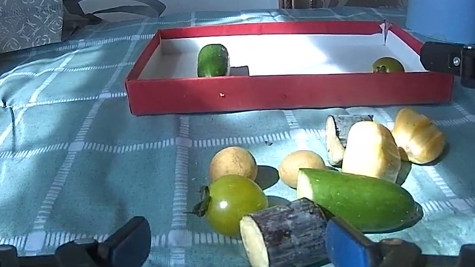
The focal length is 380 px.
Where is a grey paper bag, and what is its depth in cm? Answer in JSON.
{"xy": [10, 14], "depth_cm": 52.7}
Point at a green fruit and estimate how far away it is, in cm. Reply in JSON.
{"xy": [212, 60], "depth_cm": 35.8}
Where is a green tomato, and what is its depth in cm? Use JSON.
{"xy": [231, 197], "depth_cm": 19.3}
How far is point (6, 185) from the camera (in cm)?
24.4
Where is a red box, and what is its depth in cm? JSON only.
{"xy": [330, 78], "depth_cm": 31.5}
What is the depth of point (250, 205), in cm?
19.2
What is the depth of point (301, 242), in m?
0.157
